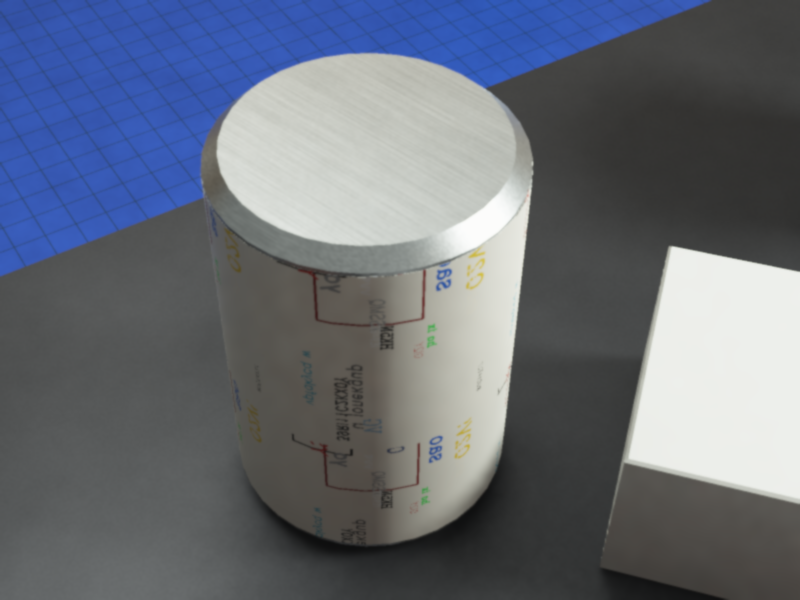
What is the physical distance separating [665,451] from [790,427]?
0.032 metres

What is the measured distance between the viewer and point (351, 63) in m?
0.296

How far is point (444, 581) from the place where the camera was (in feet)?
1.067

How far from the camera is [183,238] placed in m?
0.413

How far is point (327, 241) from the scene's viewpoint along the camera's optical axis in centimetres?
25.4

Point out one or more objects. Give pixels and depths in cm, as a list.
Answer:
- can (368, 289): 25.7 cm

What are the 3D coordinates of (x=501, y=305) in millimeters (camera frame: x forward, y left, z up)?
(284, -23, -1)

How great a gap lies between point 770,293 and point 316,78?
134mm

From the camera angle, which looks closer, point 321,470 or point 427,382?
point 427,382

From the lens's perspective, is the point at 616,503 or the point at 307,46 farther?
the point at 307,46

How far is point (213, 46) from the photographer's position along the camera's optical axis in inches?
66.22

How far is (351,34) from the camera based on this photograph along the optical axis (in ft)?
5.589

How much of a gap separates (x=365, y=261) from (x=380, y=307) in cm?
1.2

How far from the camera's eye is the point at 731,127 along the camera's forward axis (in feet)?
1.492

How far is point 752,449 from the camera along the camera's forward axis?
29.6cm

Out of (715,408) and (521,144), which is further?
(715,408)

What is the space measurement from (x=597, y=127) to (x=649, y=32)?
66 mm

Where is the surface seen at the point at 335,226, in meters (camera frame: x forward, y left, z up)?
(0.257, 0.013, 0.015)
